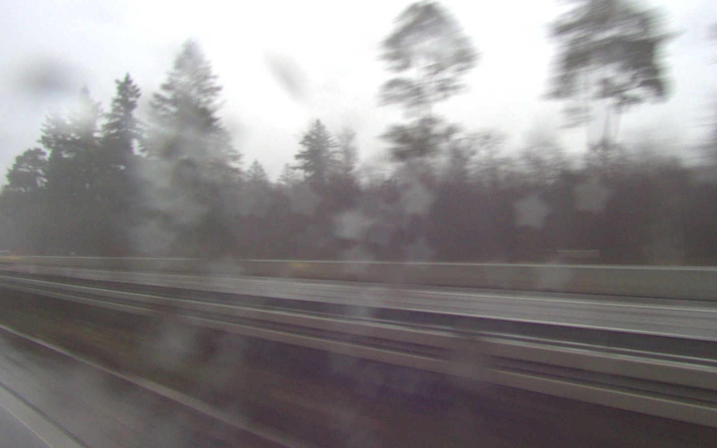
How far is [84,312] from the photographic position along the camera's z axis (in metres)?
10.0

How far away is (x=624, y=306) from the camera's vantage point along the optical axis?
2.93 metres

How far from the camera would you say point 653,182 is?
27.9 meters

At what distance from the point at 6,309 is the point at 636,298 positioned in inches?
490

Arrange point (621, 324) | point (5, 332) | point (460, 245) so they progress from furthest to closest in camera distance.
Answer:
point (5, 332)
point (460, 245)
point (621, 324)

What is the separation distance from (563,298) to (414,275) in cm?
126

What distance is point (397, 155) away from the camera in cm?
3659

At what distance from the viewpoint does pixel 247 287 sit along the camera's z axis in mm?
5934

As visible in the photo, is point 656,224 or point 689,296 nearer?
point 689,296

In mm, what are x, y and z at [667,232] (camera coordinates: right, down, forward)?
(16433, 429, 25177)

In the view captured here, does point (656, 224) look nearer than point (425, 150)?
Yes

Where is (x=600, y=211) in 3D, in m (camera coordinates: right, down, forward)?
(13.70, -0.67, 27.08)

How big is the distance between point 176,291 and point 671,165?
2447 centimetres

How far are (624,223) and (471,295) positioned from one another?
28071 millimetres

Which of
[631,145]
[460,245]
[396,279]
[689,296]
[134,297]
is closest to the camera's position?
[689,296]

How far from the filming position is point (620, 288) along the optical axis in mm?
2930

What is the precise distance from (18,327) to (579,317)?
965cm

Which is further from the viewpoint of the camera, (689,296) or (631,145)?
(631,145)

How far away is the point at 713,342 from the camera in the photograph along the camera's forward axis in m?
3.07

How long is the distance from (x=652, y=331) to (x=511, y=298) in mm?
985

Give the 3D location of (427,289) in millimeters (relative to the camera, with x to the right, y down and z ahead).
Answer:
(572, 520, 3966)

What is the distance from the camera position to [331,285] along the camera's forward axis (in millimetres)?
4749

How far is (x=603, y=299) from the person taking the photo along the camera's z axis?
301 cm
